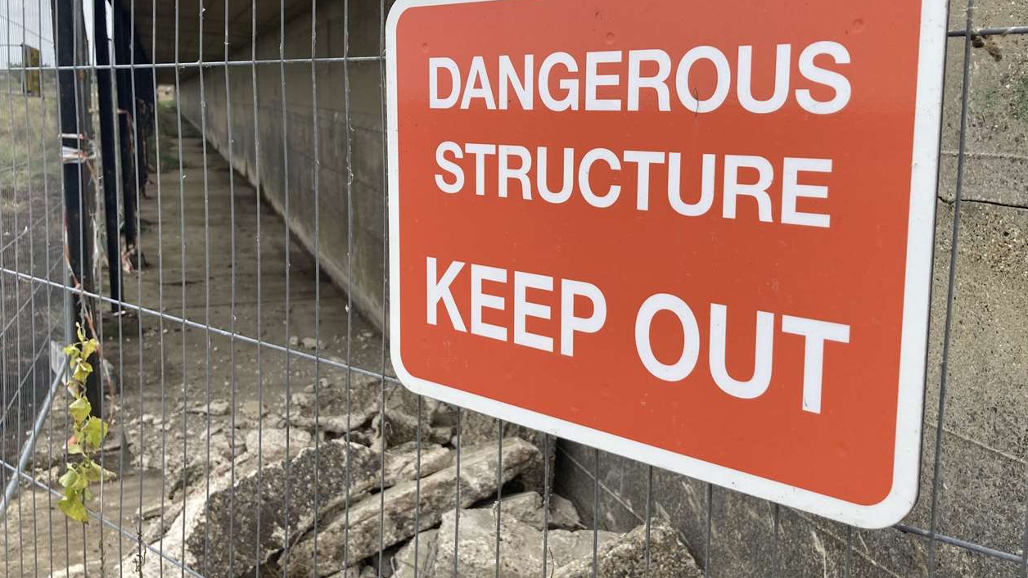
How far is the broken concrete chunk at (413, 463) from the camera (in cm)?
423.4
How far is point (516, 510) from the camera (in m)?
3.895
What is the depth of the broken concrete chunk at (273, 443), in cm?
447.7
